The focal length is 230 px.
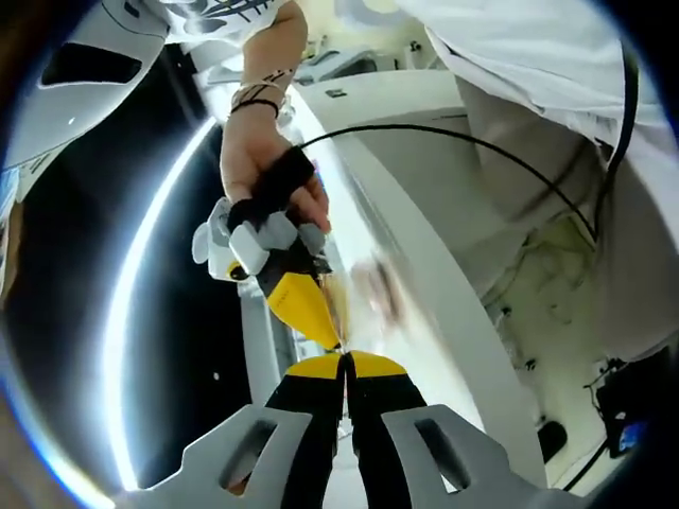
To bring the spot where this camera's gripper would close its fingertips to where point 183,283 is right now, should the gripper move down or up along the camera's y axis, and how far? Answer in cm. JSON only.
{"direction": "down", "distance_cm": 30.6}

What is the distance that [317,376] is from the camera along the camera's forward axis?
0.083m

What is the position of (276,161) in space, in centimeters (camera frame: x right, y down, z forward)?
(-5.4, -7.6, 16.3)

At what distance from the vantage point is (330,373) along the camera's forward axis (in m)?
0.085

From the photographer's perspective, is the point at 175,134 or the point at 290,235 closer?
the point at 290,235

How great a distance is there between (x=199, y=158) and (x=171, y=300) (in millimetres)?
2890

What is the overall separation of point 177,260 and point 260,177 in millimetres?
3150

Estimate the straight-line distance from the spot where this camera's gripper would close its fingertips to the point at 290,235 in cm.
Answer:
7.3

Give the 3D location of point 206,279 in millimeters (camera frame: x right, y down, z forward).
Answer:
(-2049, 337, 2888)

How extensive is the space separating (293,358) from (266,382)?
60.8cm

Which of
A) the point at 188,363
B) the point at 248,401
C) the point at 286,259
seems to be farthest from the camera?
the point at 248,401

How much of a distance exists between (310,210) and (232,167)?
2.95 inches

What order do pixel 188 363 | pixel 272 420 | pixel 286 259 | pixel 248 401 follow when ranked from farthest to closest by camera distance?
pixel 248 401 > pixel 188 363 > pixel 286 259 > pixel 272 420

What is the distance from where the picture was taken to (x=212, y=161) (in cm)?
384.7

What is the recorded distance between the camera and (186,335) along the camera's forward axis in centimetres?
213.2

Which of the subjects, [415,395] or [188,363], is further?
[188,363]

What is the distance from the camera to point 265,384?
2.617 m

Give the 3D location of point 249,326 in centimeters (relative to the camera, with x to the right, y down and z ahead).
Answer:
(-144.5, 106.1, 312.2)

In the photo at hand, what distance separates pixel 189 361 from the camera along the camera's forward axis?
6.582 feet

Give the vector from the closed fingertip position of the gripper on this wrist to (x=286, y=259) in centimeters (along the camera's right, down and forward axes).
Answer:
(-3.1, -4.9, 0.4)

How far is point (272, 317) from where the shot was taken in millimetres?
2577

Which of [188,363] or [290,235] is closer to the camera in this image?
[290,235]

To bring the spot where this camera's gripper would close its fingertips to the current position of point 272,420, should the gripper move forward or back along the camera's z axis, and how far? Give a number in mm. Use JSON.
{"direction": "back", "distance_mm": 72}

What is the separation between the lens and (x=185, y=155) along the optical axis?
2409 mm

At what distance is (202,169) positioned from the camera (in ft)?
11.338

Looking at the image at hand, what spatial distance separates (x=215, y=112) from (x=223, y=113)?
0.184 metres

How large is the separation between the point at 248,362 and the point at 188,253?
1803mm
